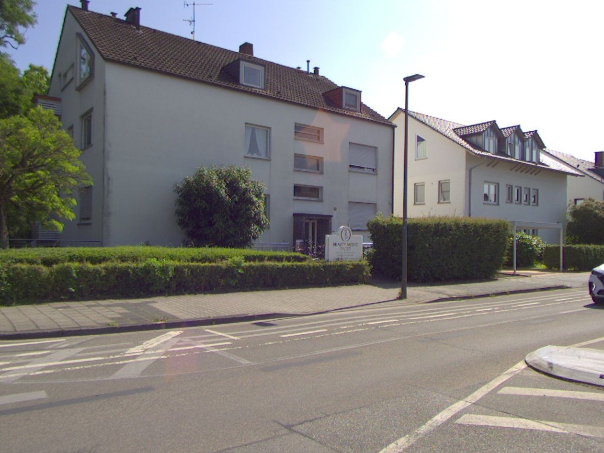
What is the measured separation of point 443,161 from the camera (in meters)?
31.8

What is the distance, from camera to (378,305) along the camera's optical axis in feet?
40.6

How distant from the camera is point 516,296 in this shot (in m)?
15.2

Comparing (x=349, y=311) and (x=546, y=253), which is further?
(x=546, y=253)

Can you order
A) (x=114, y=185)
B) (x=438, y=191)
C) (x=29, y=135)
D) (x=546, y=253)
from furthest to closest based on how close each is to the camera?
1. (x=438, y=191)
2. (x=546, y=253)
3. (x=114, y=185)
4. (x=29, y=135)

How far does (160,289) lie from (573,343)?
889cm

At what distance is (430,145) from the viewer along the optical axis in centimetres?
3264

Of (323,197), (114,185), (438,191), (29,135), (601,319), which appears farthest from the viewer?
(438,191)

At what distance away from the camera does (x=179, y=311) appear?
961 centimetres

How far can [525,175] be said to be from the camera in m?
36.0

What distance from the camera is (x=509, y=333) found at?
8530 mm

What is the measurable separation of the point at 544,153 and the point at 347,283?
129 feet

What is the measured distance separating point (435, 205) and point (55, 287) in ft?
86.6

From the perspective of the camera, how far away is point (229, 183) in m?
17.8

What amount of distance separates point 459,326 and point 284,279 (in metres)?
6.28

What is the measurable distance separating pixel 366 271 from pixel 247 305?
672 cm

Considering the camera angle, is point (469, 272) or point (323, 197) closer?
point (469, 272)

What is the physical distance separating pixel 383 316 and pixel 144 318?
4.99 metres

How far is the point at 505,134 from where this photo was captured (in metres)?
33.4

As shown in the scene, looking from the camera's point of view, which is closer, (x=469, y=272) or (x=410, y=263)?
(x=410, y=263)

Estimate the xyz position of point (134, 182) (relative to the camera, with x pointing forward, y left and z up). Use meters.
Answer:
(17.18, 6.24, 1.56)

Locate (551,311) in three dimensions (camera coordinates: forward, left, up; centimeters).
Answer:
(1162, -594, -195)

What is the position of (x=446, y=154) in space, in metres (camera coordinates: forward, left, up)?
(31.63, -9.44, 4.53)
